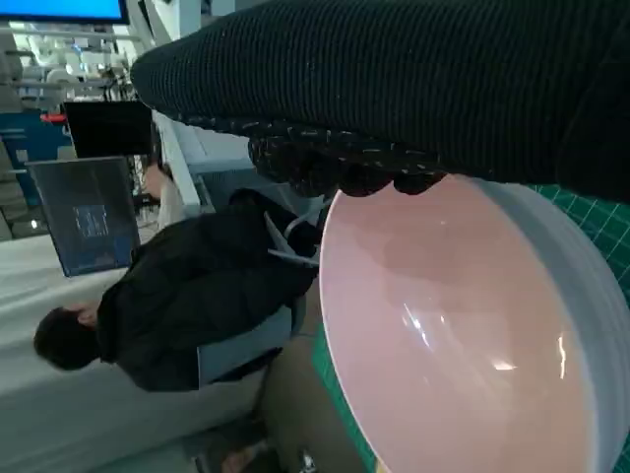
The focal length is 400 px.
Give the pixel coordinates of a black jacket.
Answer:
(196, 286)

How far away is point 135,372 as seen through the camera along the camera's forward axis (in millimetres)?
1088

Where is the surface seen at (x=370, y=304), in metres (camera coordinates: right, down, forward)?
(0.036, 0.044, 0.250)

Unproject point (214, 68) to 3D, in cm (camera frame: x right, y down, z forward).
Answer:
(-1.9, -3.2, 7.6)

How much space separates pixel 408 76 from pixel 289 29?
24 mm

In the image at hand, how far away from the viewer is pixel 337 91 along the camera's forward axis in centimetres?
6.8

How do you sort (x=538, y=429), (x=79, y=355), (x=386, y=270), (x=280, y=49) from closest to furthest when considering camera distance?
(x=280, y=49)
(x=538, y=429)
(x=386, y=270)
(x=79, y=355)

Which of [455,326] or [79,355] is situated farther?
[79,355]

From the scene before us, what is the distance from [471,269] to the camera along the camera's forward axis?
216 millimetres

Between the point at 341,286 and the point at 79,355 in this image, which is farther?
the point at 79,355

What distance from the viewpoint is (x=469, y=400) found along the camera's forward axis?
0.721ft

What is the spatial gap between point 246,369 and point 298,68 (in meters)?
1.26

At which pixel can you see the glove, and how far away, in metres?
(394, 90), 0.063 metres

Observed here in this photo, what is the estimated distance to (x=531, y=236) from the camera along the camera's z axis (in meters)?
0.12

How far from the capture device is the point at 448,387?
0.23 metres

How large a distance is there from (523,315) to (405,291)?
0.07 meters

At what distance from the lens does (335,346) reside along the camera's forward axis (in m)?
0.25

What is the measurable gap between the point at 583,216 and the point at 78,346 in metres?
1.26

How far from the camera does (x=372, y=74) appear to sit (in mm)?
65
